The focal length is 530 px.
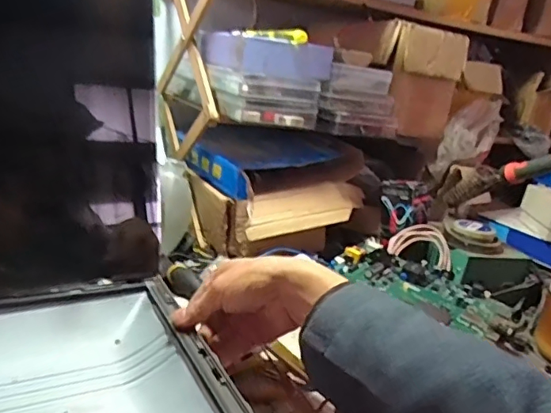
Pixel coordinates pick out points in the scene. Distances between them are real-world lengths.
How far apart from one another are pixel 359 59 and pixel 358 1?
0.343 feet

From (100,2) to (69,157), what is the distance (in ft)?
2.06

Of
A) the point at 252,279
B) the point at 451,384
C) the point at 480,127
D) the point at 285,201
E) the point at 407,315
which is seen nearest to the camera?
the point at 451,384

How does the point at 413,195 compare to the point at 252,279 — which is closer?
the point at 252,279

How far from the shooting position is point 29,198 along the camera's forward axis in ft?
6.35

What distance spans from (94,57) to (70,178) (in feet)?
1.65

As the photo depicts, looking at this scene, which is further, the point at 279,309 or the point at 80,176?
the point at 80,176

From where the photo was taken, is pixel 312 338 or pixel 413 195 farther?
pixel 413 195

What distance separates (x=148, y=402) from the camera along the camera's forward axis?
0.44 meters

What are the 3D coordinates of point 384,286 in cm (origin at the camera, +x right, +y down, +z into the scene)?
(12.6, 9.2, 60.8)

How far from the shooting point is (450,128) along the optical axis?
815mm

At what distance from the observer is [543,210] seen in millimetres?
817

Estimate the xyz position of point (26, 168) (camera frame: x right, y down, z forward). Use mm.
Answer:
(-924, -140, 1953)

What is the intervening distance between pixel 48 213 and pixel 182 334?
1.68 m

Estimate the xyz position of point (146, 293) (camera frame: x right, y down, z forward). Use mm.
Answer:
(-136, 92, 554)

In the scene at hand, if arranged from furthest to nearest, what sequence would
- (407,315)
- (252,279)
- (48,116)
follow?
(48,116)
(252,279)
(407,315)

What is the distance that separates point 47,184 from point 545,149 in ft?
5.62

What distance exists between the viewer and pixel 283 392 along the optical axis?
0.47 metres

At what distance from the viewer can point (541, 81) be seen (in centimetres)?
99.5

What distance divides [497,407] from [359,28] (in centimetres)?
61.9

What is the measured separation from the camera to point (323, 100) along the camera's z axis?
0.69 m

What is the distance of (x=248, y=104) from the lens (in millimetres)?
641

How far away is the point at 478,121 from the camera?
0.89 m
